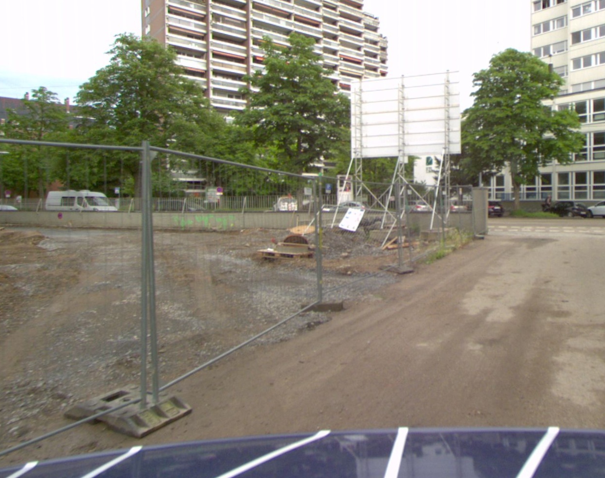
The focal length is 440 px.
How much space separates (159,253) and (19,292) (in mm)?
6053

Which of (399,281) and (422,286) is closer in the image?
(422,286)

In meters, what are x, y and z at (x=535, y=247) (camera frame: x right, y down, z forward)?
(7.75, 0.32, 13.49)

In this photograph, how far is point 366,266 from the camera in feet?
37.0

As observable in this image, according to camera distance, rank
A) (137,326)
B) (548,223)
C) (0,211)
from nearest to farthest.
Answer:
(137,326) < (548,223) < (0,211)

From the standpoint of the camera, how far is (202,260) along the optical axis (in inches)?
552

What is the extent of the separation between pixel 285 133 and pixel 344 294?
20.4 m

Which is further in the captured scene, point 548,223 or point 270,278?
point 548,223

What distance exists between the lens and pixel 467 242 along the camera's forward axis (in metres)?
15.0

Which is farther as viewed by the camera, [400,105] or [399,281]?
[400,105]

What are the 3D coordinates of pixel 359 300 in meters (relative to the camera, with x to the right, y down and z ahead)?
(1.08, 1.07, 7.88)

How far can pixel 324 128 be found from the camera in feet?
83.7

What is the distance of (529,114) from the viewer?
2993 cm

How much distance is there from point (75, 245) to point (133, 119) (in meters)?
15.3

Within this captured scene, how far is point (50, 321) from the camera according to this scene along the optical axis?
8010 millimetres

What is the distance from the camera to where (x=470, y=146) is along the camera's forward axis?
36873 millimetres

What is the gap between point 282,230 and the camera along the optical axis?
22646 mm

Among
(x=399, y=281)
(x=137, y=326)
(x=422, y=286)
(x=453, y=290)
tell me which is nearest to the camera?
(x=137, y=326)

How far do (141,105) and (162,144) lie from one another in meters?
3.67

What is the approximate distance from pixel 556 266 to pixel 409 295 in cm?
461

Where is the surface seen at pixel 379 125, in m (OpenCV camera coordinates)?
(3.50, -4.97, 18.97)

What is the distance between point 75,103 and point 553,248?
29071mm

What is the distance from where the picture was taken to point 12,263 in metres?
15.2
